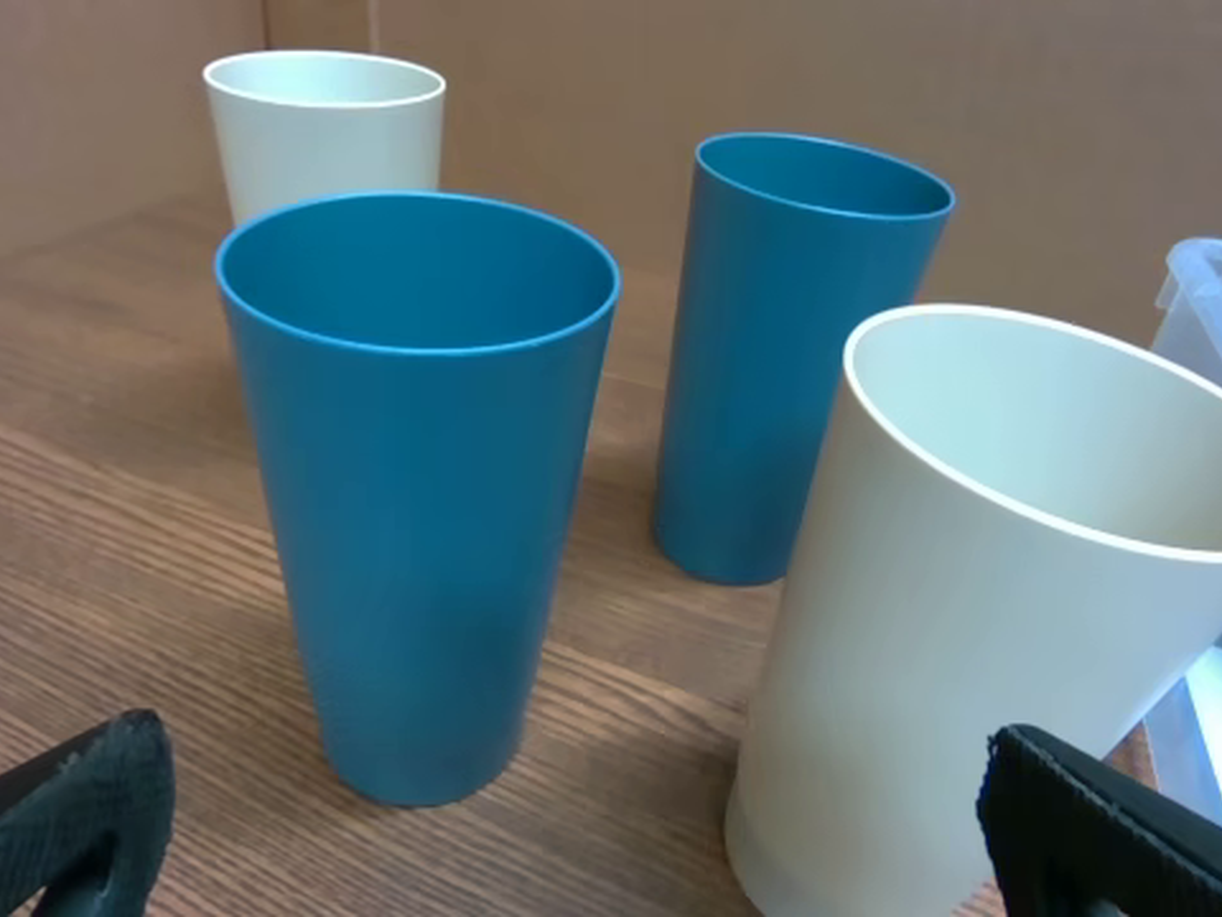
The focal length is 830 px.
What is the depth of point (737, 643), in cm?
32.8
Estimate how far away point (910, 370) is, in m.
0.202
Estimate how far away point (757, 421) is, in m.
0.304
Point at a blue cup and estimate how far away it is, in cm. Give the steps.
Position in the image: (421, 301)
Edges: (400, 194), (519, 733)
Apparent size = sqrt((519 - 400)**2 + (733 - 194)**2) = 552 px
True size ~ 16.4 cm
Distance = focal length * true size / apparent size = 830 * 16.4 / 552 = 24.7 cm
